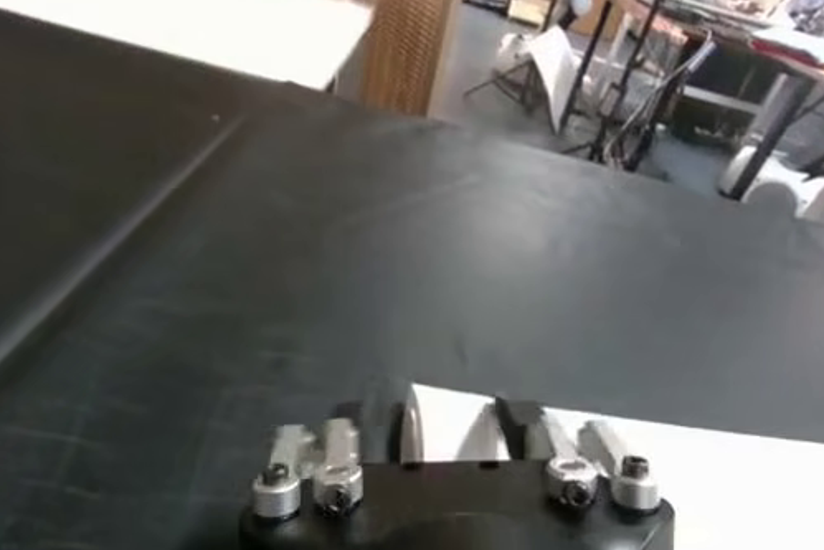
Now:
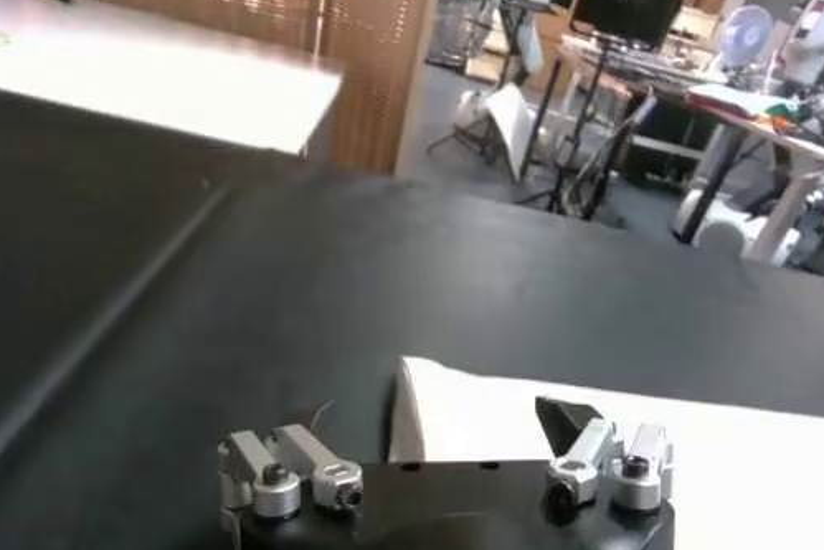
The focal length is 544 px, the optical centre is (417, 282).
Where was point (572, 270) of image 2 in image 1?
[615, 226]
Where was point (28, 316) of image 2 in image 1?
[8, 255]
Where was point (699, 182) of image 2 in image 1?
[752, 138]
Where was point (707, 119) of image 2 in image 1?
[769, 68]
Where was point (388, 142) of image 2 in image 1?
[422, 83]
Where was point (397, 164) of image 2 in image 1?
[429, 107]
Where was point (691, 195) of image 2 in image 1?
[742, 152]
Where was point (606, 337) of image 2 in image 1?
[651, 303]
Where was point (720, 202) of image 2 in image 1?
[775, 160]
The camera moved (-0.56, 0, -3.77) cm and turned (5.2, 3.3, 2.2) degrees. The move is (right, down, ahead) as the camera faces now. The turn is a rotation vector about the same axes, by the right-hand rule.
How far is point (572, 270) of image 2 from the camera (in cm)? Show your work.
Match in image 1: (615, 226)
Lens distortion: small
Corrected for the turn = (615, 226) rotated by (-5.2, -3.3, -2.2) degrees = (578, 269)
Parallax in x = 578 - 572 = 6 px, too small to triangulate
Estimated depth: about 46.9 cm
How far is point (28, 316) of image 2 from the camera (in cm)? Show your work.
Match in image 1: (8, 255)
Lens distortion: small
Corrected for the turn = (8, 255) rotated by (-5.2, -3.3, -2.2) degrees = (-44, 321)
Parallax in x = -44 - 28 = -72 px
Pixels from centre = -44 - 417 = -461 px
Depth = (focal length * move right - pixels from centre * move ahead) / parallax = (544 * (-0.56) - (-461) * (-3.77)) / (-72) = (-304.64 - 1737.97) / (-72) = -2042.61 / (-72) = 28.4 cm
